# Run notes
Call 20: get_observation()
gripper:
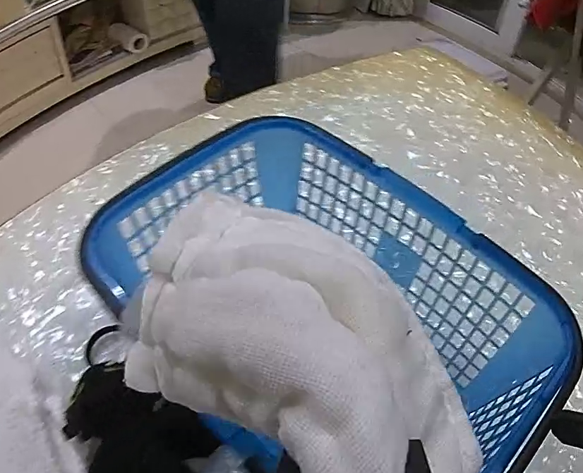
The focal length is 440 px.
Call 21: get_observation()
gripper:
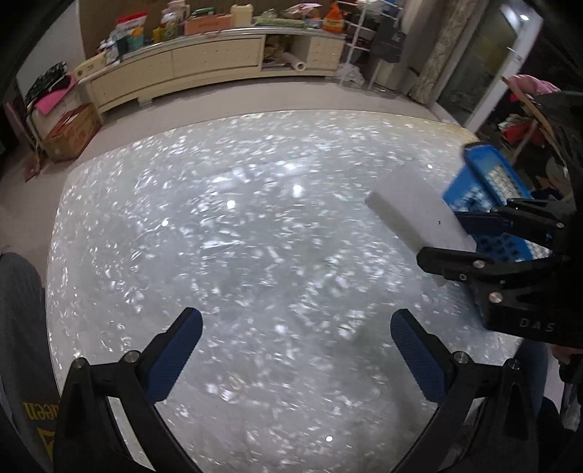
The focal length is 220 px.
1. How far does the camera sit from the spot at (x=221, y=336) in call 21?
Roughly 7.6 inches.
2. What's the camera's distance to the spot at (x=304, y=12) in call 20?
Roughly 72.5 inches.
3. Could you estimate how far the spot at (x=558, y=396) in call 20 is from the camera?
6.8 inches or so.
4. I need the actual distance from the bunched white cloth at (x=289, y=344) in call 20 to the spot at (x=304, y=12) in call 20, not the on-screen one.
~81.0 inches
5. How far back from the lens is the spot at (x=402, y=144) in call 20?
Estimated at 20.2 inches.
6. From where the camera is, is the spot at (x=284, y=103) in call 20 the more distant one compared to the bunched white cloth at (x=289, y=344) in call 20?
yes
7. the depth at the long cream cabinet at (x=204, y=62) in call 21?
The camera is 36.8 inches from the long cream cabinet at (x=204, y=62) in call 21.
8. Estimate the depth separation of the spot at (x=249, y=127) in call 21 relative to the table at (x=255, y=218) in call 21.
About 2.9 inches.
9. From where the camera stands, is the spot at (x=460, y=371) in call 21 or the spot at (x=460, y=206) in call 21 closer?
Going with the spot at (x=460, y=371) in call 21.
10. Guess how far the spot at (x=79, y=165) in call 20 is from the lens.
47.8 inches, roughly.
